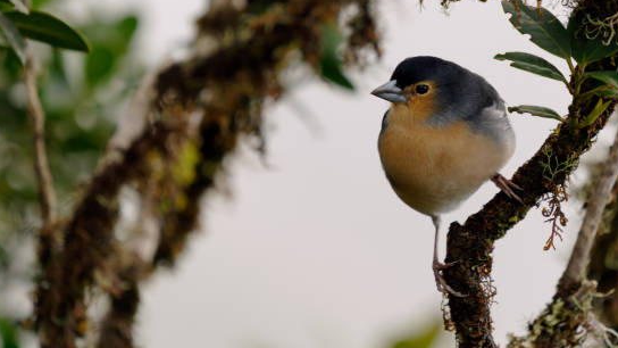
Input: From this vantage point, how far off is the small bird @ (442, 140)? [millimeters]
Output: Looks like 508 mm.
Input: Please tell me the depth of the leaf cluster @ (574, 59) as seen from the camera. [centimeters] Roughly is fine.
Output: That's 44 cm.
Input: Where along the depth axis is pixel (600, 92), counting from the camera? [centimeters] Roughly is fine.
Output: 43 cm.
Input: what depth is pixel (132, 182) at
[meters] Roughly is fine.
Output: 0.72 m, roughly.
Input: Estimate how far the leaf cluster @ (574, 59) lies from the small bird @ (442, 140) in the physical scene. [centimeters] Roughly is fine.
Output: Just about 9 cm.
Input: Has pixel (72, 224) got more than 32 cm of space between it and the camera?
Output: Yep.
